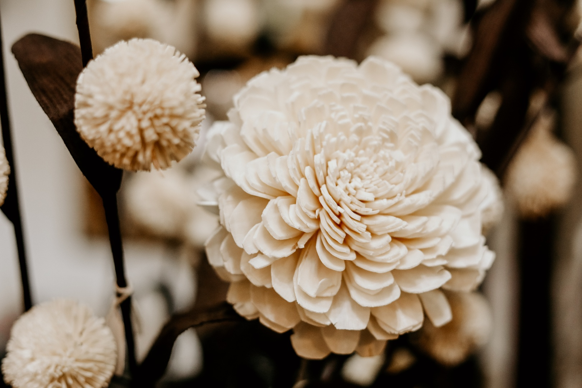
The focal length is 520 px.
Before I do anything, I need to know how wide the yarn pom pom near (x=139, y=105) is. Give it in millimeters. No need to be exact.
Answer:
30 mm
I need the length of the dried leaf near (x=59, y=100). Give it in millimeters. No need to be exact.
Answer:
47 mm
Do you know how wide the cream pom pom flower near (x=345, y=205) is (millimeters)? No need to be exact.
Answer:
83 mm
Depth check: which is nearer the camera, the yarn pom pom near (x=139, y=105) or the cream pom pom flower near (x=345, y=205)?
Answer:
the yarn pom pom
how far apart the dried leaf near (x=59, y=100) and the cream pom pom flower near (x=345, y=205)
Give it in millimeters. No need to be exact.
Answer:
82 mm
